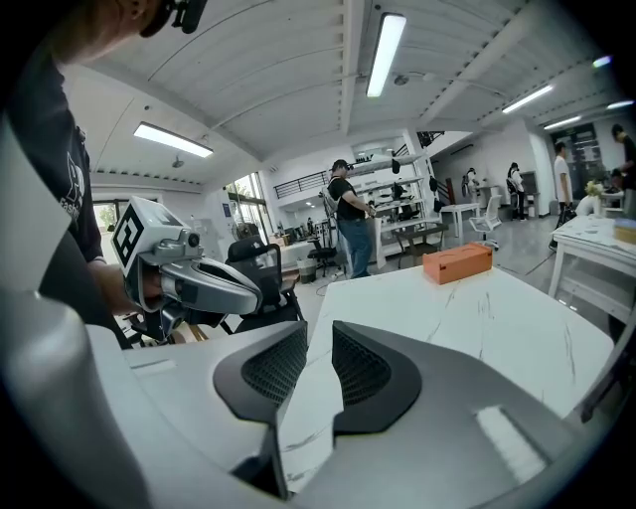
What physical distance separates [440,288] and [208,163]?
156.80 inches

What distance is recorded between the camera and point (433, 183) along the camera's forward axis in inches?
87.24

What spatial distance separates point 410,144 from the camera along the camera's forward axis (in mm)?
2534

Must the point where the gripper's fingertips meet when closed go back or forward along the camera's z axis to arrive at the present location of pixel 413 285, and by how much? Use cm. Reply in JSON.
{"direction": "forward", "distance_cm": 39.4}

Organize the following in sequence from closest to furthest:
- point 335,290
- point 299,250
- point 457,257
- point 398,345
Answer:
point 398,345 < point 457,257 < point 335,290 < point 299,250

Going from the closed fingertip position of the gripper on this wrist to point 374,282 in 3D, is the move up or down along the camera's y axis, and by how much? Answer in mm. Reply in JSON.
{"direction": "down", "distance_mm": 97}

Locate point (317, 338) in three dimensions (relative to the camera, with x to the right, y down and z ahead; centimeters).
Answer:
(-0.3, 25.4, 38.5)

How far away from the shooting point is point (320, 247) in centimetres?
307.3

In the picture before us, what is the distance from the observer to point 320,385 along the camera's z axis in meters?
0.244

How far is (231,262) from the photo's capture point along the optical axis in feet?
3.857

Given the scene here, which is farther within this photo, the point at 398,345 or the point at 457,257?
the point at 457,257

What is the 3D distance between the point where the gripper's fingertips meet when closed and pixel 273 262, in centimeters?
118.2

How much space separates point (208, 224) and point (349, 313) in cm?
383.5

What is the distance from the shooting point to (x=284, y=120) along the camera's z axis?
2084mm

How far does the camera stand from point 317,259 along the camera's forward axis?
3.186 metres

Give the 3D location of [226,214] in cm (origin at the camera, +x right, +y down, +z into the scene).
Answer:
(-289.0, -106.1, 421.6)

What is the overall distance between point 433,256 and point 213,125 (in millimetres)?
2708

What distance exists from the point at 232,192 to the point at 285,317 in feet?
16.337

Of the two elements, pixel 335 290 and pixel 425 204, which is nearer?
pixel 335 290

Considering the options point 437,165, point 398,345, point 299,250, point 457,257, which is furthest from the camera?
point 437,165

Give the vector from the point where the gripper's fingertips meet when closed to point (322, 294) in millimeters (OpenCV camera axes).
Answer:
(66, 649, 2094)

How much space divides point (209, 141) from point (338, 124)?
244.2 cm

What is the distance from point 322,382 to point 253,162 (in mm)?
3862

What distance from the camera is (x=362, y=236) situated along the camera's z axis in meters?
1.736

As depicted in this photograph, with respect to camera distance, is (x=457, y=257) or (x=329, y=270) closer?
(x=457, y=257)

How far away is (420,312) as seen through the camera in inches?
14.28

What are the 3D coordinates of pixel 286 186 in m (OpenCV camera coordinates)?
(-0.947, -1.840, 4.243)
